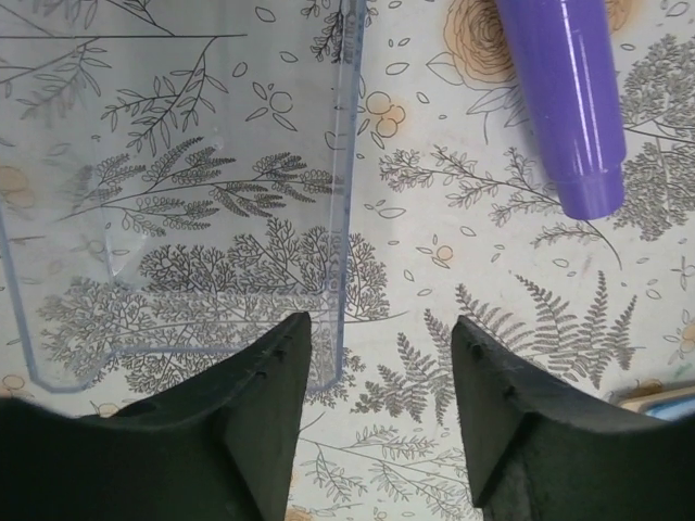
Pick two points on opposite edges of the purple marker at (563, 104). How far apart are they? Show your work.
Physical size ≈ 3.1 cm
Edge pixels: (530, 114), (616, 89)
Apparent size = sqrt((616 - 530)^2 + (114 - 89)^2) = 90 px
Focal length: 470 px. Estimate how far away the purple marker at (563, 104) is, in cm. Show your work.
Distance from the camera = focal length * physical size / apparent size = 470 * 3.1 / 90 = 16.2 cm
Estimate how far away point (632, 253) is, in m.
0.227
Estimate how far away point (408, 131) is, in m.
0.186
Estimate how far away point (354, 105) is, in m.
0.179
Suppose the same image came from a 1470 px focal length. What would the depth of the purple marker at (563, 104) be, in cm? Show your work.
Distance from the camera = focal length * physical size / apparent size = 1470 * 3.1 / 90 = 50.6 cm
